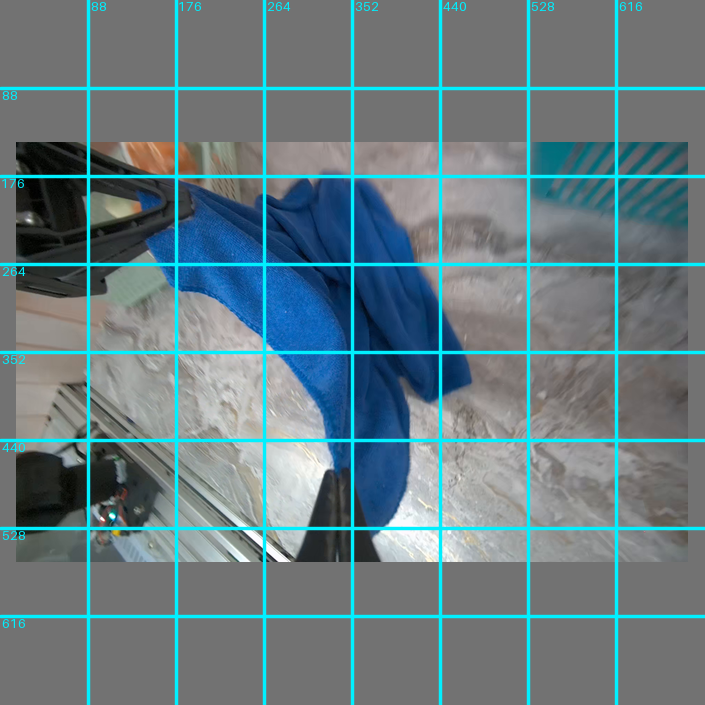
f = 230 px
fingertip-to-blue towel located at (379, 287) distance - 8 in.
